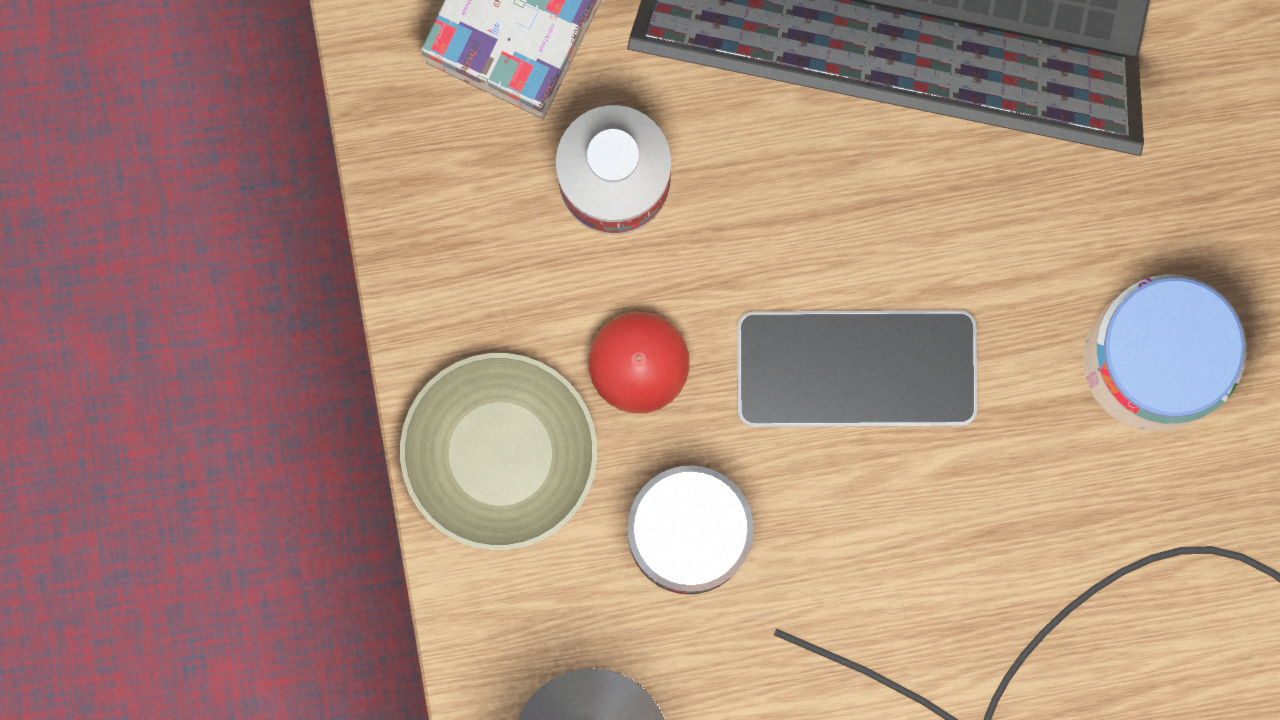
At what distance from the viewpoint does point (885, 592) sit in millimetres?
2836

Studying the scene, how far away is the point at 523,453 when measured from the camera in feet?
9.312

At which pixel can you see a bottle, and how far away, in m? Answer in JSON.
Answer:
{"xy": [613, 169], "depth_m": 2.715}

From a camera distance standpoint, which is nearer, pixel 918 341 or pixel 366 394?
pixel 918 341

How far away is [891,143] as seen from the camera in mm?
2855

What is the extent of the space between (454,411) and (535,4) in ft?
0.830

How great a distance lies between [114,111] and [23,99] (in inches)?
2.72

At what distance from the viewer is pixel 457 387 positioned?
2.827m

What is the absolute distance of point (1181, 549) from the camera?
283.3 centimetres

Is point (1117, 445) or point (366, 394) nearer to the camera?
point (1117, 445)

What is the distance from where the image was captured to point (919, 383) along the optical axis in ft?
9.306

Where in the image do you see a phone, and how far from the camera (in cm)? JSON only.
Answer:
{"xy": [857, 368], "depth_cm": 283.7}

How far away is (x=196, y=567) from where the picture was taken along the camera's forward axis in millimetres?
3471

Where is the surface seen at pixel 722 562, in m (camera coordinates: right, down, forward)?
(0.048, 0.119, 2.728)

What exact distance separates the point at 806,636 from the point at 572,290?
25.5cm

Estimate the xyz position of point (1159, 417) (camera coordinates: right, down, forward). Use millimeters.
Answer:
(307, 34, 2747)

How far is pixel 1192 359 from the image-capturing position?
8.963ft

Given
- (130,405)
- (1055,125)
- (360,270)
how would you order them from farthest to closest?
(130,405), (360,270), (1055,125)

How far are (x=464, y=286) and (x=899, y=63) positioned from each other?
31.3 cm
